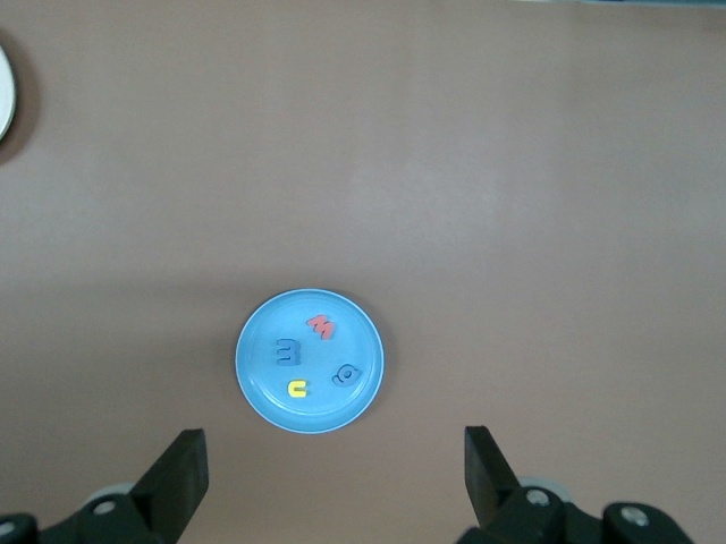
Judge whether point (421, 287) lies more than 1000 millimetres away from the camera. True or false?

False.

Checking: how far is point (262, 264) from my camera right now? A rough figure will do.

About 595 millimetres.

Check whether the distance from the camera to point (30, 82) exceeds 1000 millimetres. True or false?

False.

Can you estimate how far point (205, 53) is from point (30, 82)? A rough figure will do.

About 229 millimetres.

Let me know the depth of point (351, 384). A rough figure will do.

About 605 millimetres.

